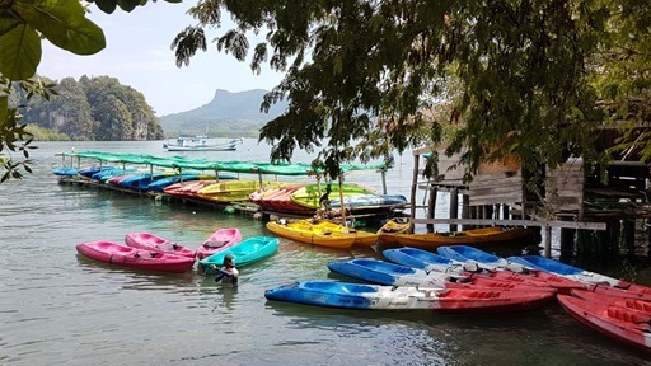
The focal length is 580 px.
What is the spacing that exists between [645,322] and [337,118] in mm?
8530

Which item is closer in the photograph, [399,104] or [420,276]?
[399,104]

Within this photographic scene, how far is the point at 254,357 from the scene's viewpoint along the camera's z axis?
34.1 ft

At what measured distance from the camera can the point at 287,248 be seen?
20.8 metres

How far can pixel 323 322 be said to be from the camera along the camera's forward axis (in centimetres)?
1230

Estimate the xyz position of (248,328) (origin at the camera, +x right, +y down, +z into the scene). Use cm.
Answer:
(-158, 299, 1189)

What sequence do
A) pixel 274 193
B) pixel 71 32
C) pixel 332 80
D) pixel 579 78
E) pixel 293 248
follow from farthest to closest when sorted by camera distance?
1. pixel 274 193
2. pixel 293 248
3. pixel 579 78
4. pixel 332 80
5. pixel 71 32

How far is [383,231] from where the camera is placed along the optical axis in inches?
846

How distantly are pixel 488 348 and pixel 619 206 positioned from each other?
940 centimetres

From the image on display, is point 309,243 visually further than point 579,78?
Yes

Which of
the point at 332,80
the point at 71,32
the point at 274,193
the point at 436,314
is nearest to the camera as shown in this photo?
the point at 71,32

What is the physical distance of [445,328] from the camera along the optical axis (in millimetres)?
11947

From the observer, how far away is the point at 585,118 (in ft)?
17.9

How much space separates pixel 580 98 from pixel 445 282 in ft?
29.3

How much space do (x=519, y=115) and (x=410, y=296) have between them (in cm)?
824

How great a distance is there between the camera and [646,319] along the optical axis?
10.8m

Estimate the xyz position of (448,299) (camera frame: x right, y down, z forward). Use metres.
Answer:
(2.58, 2.45, 12.40)

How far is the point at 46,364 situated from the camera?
9.93 m

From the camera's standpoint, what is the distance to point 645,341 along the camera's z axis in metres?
10.2

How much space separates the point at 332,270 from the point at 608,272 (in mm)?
8008

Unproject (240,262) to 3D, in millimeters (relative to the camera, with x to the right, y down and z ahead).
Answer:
(-2532, 2376, 17309)

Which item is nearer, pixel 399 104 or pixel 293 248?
pixel 399 104

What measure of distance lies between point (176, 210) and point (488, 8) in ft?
95.2
